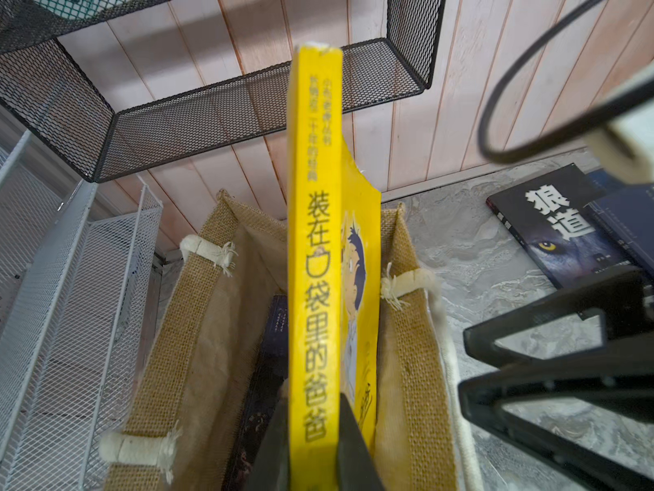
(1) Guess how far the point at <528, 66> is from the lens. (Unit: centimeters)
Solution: 43.0
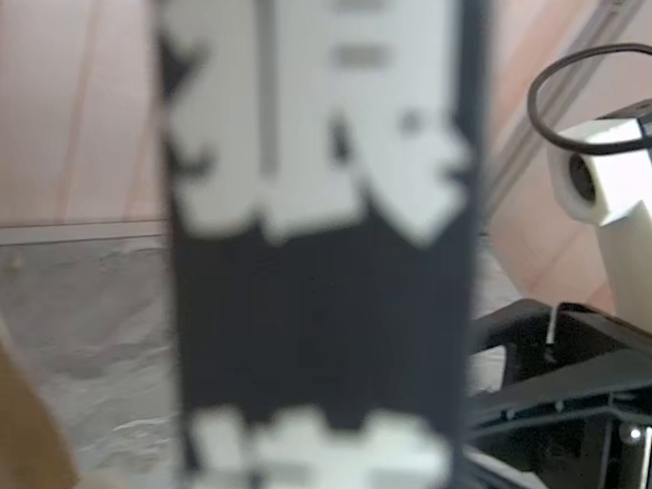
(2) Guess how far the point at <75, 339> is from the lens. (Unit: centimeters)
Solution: 54.0
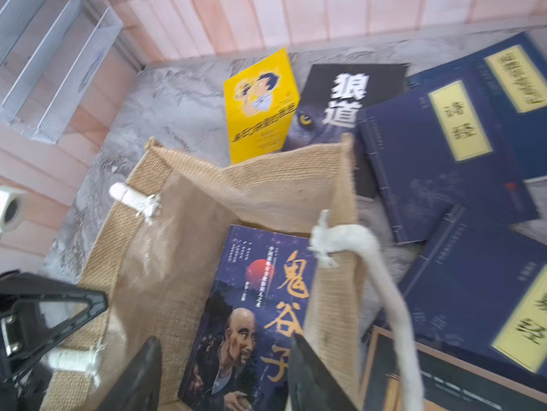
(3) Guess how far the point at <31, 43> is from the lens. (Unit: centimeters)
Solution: 48.0
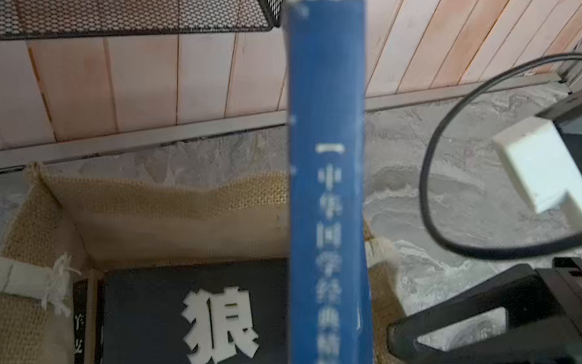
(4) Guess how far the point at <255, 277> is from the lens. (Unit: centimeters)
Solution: 32.2
